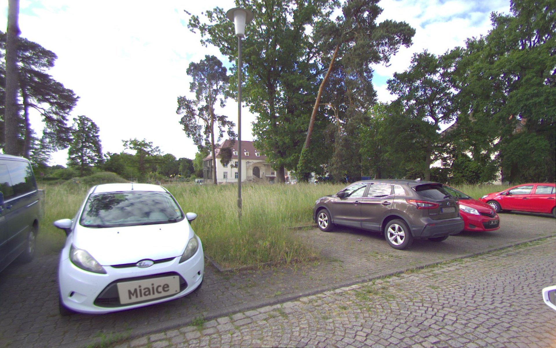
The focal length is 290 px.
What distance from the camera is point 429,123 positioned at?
35363 millimetres

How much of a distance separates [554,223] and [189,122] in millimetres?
47031

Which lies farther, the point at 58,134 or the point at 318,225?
the point at 58,134

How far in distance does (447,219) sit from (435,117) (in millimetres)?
34880

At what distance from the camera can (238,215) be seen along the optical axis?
625cm

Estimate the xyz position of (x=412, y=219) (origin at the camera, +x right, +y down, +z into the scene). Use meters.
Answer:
(2.95, 0.94, 6.36)

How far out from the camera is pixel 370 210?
7197 millimetres

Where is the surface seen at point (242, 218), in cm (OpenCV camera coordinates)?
(-82, 90, 627)

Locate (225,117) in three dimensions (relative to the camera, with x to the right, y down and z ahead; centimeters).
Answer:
(-925, -937, 4784)

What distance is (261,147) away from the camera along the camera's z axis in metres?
36.3

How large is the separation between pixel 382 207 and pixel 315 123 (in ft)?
88.7

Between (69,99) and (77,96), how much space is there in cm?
165

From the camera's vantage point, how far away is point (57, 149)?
1547 inches

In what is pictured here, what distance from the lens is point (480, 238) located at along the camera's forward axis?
762 cm

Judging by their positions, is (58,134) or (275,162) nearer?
(275,162)

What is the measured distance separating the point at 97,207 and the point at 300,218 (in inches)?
240

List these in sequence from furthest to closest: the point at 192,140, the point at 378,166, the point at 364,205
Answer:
1. the point at 378,166
2. the point at 192,140
3. the point at 364,205

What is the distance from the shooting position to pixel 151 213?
5.09 m

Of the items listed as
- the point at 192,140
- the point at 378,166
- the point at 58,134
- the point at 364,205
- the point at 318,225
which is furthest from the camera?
the point at 378,166

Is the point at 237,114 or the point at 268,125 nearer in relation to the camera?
the point at 237,114

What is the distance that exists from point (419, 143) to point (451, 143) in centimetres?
863

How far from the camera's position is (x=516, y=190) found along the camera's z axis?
1319 centimetres

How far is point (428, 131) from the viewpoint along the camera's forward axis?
32.1 meters
